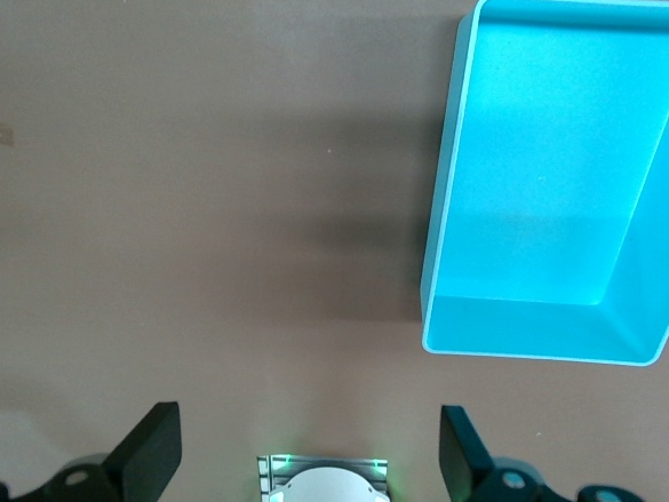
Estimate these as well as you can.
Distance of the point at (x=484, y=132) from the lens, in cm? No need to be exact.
45
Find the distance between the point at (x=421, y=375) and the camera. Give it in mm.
586
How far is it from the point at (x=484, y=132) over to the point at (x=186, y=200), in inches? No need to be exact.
13
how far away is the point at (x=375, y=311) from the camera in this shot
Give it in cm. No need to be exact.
55
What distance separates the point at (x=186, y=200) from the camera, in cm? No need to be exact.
50
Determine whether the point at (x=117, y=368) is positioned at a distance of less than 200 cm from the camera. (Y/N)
Y
